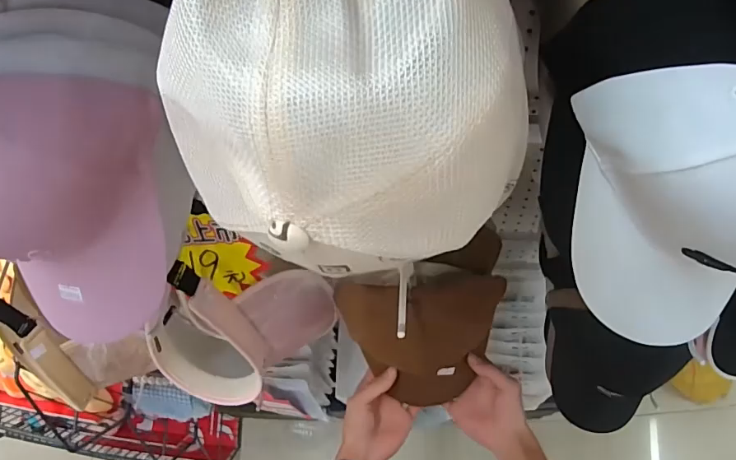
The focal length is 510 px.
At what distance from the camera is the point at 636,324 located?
0.303m

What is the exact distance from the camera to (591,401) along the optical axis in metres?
0.583

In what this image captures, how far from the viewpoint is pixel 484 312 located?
562 mm

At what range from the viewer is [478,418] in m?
0.607

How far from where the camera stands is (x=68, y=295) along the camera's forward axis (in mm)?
328

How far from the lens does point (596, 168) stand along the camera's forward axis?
0.283 m

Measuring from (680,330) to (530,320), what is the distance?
52.8cm

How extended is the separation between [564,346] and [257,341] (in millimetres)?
375

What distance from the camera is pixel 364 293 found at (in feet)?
1.714

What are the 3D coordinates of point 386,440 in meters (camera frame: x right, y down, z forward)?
(0.021, 0.267, 0.605)

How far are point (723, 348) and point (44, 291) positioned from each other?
0.779 metres

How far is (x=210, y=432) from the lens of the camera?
58.29 inches

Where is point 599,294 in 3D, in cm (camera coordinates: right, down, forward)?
(15.6, 4.2, 31.5)

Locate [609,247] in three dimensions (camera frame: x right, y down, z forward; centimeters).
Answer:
(15.3, 1.0, 29.6)

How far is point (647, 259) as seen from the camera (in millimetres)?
282
